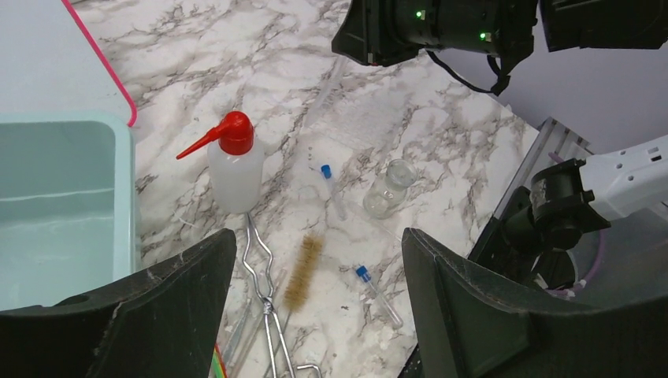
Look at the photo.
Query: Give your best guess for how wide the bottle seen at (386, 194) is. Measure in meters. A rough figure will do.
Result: Probably around 0.04 meters.
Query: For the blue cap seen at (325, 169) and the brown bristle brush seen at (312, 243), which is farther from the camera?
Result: The blue cap is farther.
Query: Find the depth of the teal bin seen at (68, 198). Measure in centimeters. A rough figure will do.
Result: 35 centimeters.
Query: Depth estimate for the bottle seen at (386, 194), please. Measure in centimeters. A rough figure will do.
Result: Somewhere near 43 centimeters.
